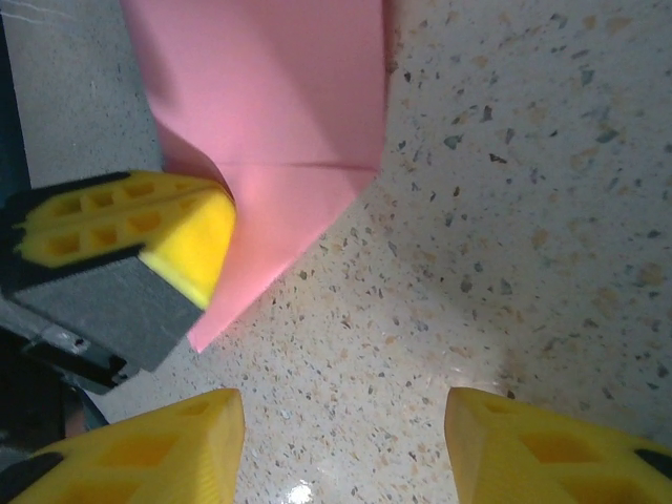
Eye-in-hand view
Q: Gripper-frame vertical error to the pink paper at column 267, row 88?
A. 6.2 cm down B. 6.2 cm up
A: B.
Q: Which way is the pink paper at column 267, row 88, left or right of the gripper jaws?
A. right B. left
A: B.
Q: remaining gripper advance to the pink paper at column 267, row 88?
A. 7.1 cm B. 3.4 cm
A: A.
